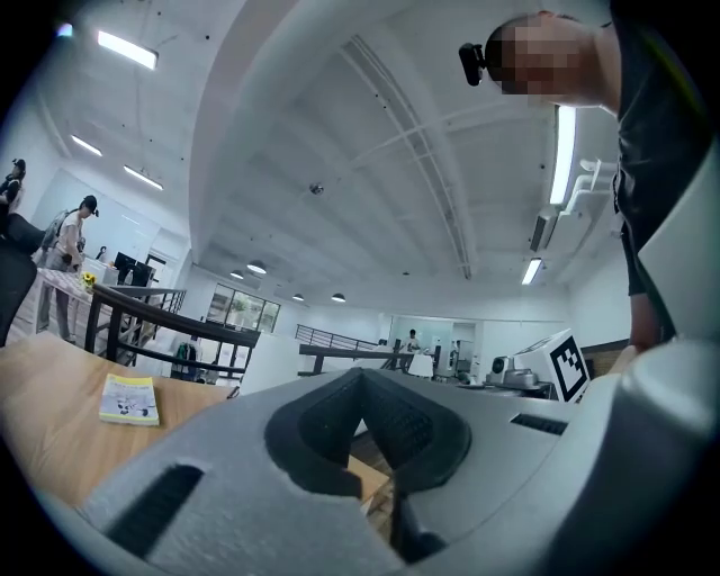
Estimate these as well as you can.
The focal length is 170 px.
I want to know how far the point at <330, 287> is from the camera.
7.51 metres.
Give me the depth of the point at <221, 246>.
5.90 metres.
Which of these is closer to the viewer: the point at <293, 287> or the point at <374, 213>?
The point at <374, 213>.
